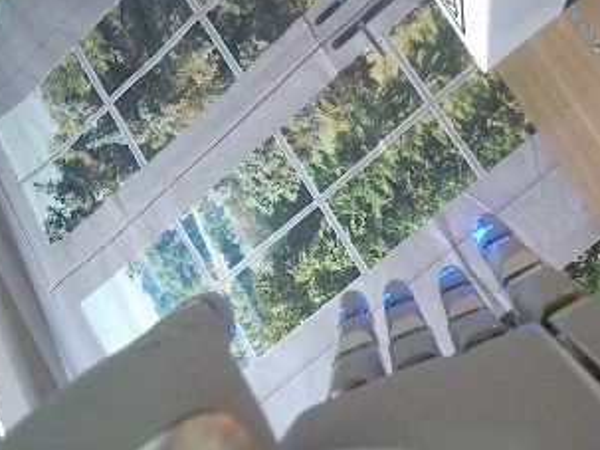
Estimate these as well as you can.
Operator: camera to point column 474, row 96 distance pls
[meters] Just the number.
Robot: 0.549
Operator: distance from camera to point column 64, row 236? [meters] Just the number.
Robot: 0.789
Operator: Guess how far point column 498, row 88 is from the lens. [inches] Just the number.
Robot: 21.2
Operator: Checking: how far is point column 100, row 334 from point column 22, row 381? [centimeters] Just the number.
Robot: 12.5
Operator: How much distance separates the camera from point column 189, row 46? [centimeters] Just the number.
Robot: 73.2
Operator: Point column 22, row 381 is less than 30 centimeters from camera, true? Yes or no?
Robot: no
